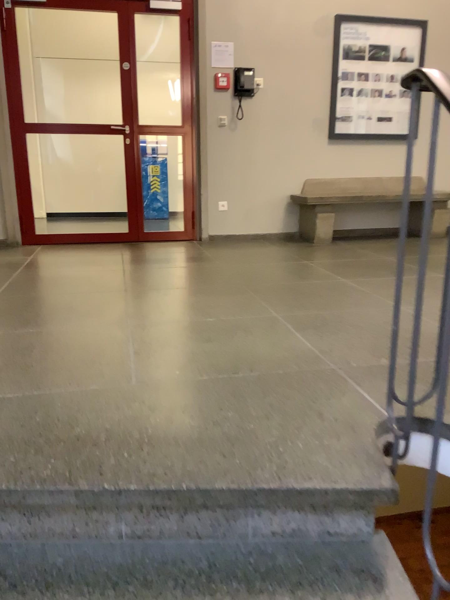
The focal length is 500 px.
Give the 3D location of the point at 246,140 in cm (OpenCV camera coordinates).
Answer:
(22, -150, 489)

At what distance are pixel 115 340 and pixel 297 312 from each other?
3.07ft

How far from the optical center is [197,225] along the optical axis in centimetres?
491

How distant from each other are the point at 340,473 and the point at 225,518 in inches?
11.8

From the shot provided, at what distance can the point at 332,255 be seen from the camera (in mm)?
4043

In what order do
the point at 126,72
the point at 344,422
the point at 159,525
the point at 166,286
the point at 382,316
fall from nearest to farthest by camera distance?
the point at 159,525 → the point at 344,422 → the point at 382,316 → the point at 166,286 → the point at 126,72

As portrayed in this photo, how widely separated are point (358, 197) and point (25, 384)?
3841mm

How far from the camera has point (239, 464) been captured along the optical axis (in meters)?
1.22

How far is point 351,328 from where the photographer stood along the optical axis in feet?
7.36

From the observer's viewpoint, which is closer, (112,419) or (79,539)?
(79,539)

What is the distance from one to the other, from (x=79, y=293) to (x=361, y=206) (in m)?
2.85

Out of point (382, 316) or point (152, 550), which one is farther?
point (382, 316)

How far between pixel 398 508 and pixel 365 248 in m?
3.33

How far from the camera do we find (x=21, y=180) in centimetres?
459

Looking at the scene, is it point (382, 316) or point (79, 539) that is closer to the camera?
point (79, 539)

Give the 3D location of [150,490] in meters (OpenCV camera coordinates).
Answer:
(-0.17, 0.45, 1.15)

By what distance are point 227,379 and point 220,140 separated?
3.62 metres

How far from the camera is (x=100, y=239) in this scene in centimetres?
487

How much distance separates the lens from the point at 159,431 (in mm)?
1371

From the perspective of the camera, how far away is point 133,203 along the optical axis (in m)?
4.88

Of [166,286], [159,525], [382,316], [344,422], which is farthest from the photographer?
[166,286]

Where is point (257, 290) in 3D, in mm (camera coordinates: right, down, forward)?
(198, -16, 2920)

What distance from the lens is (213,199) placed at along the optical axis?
491cm
